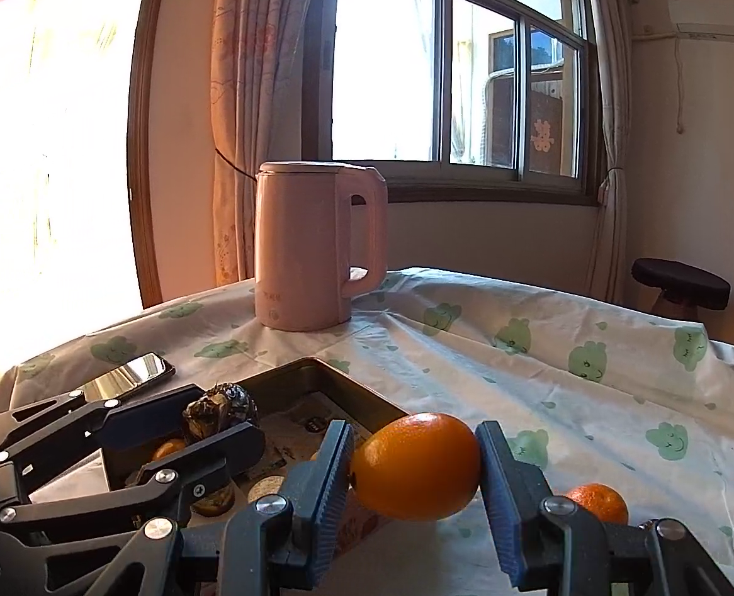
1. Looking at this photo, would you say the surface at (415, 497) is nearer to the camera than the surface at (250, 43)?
Yes
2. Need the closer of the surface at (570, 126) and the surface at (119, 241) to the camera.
The surface at (119, 241)
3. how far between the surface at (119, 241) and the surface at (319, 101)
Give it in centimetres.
75.9cm
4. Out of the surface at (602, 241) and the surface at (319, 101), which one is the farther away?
The surface at (602, 241)
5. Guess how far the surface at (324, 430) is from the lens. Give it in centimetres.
30.1cm
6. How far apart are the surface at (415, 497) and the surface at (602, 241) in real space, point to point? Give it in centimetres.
239.8cm
